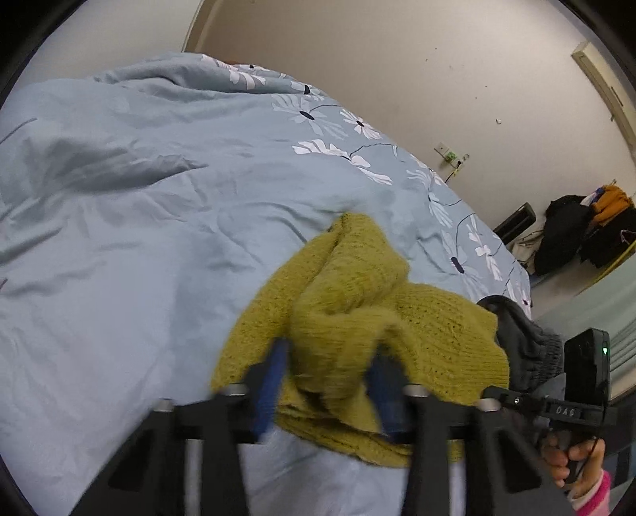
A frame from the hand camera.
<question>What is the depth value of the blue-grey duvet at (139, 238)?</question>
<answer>0.213 m.</answer>
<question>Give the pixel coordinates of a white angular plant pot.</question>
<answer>There isn't a white angular plant pot in this view.</answer>
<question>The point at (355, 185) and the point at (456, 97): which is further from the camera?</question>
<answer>The point at (456, 97).</answer>
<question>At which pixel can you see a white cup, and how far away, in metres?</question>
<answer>This image doesn't seem to have a white cup in it.</answer>
